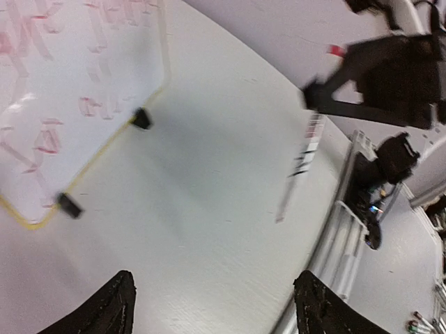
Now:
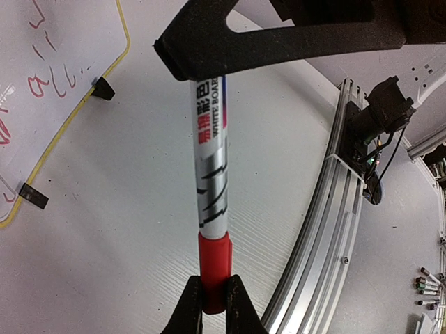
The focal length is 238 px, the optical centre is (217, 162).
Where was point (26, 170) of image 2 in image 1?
[66, 181]
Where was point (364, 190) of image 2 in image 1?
[365, 235]
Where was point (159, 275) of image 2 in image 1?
[177, 293]
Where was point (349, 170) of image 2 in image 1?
[352, 216]
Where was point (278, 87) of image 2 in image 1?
[295, 135]
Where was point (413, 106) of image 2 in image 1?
[419, 159]
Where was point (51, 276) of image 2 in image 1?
[74, 282]
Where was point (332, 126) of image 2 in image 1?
[340, 175]
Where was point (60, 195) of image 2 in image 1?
[91, 209]
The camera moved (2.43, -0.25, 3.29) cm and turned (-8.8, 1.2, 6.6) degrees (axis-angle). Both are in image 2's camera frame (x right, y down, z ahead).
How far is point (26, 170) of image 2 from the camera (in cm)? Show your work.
Match in image 1: (66, 181)
Lens distortion: too large to triangulate
Depth by eye ≈ 18.0 cm
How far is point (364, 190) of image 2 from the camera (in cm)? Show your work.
Match in image 1: (365, 235)
Lens distortion: too large to triangulate
Depth by eye ≈ 38.5 cm
